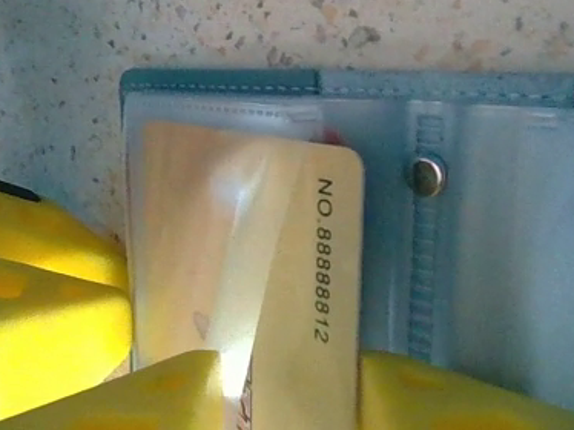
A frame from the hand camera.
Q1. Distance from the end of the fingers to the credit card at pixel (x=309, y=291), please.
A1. 0.6 in.

